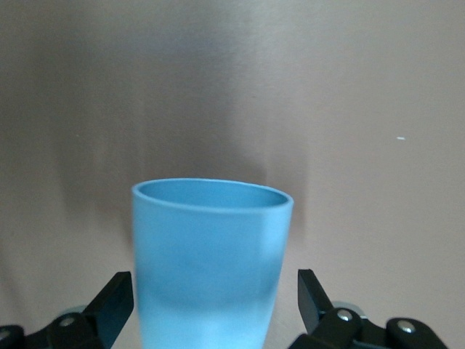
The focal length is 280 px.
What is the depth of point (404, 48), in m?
0.197
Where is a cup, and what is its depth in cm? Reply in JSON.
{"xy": [211, 236], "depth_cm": 12.1}
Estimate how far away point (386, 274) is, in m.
0.209
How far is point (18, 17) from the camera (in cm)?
18.3
